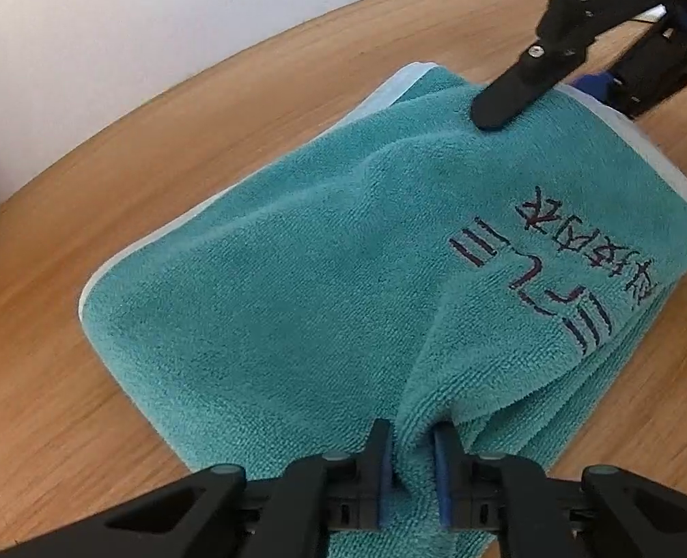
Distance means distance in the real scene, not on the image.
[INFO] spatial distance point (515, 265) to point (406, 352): 4.7 centimeters
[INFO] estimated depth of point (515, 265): 16.4 centimeters
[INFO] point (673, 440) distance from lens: 16.1 centimeters
